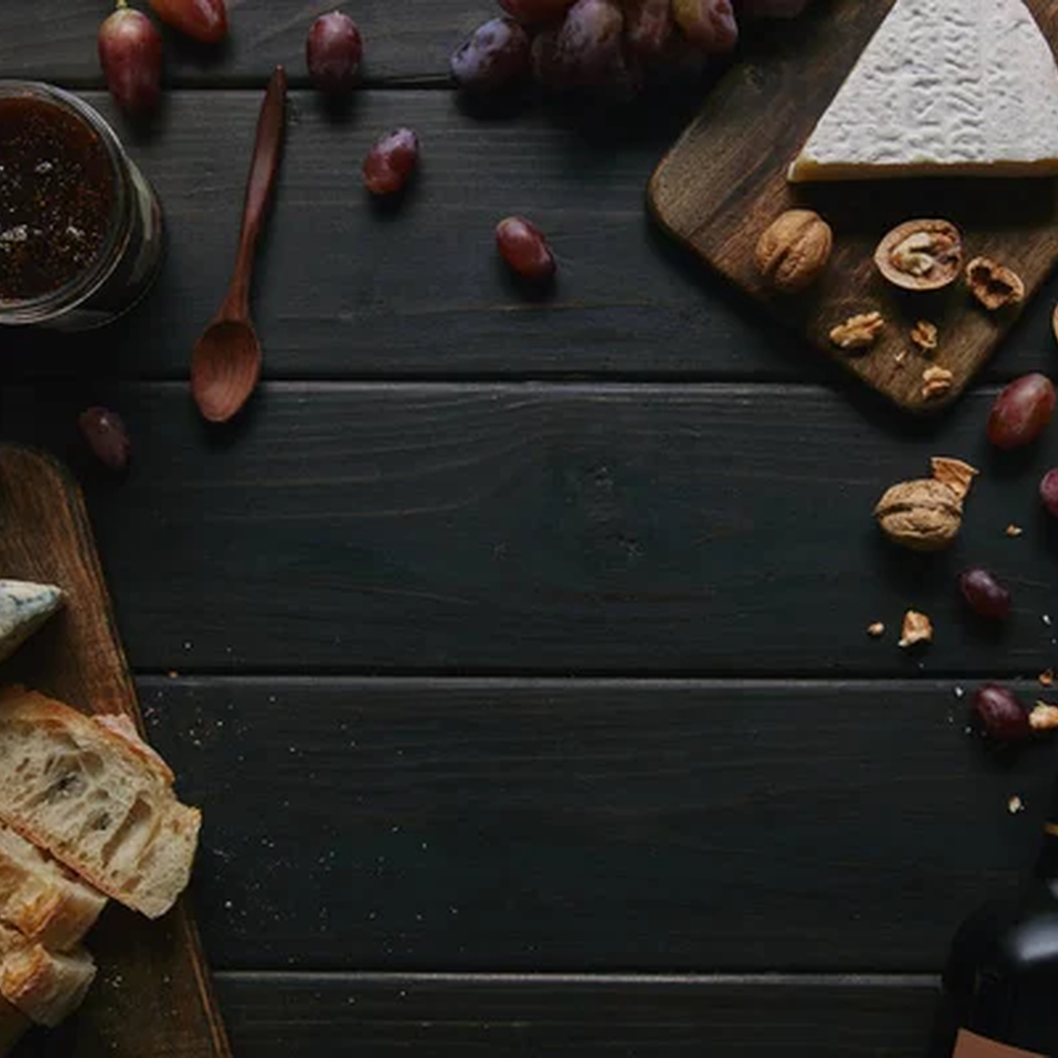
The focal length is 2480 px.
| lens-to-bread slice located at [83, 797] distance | 0.92 m. |
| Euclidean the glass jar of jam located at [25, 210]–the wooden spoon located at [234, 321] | 0.09 m. |
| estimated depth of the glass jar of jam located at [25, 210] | 0.89 m. |
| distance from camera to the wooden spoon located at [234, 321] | 0.93 m. |
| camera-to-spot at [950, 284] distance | 0.92 m. |
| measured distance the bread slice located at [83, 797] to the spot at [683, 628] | 0.23 m. |
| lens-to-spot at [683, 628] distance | 0.94 m. |
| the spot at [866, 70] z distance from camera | 0.90 m. |
